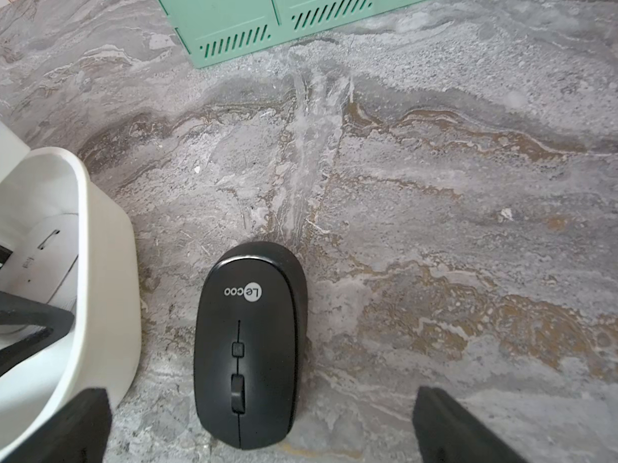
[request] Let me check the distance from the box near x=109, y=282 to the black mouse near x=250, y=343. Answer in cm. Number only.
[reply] 8.4
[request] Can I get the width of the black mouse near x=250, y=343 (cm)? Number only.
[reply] 5.9
